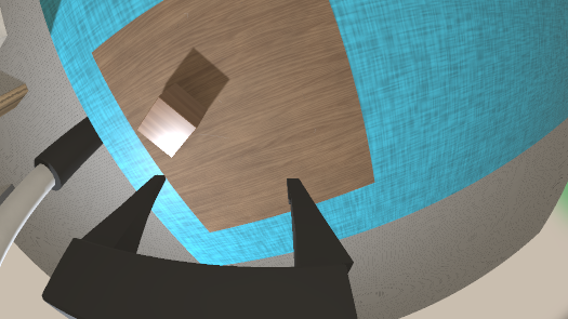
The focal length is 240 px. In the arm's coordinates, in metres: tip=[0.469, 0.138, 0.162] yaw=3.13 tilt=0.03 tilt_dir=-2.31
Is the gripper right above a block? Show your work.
Block: at (172, 119)
Where the gripper would land: (243, 97)
Gap right in the image ≈ -0.078 m
Gap up in the image ≈ -0.005 m
Image right, in the arm's axes = (cos(yaw), sin(yaw)) = (cos(3.13), sin(3.13)) = (-1.000, 0.012)
Image up, in the arm's axes = (-sin(yaw), cos(yaw)) = (-0.012, -1.000)
Move = gap right × image right + gap up × image up = -0.078 × (-1.000, 0.012) + (-0.005) × (-0.012, -1.000) = (0.078, 0.004) m
Goal = tip + move = (0.469, 0.138) + (0.078, 0.004) = (0.547, 0.142) m
Length of the move = √(0.078² + 0.004²) = 0.078 m
Lined up (within 0.02 m)? 0.078 ≥ 0.02, so no
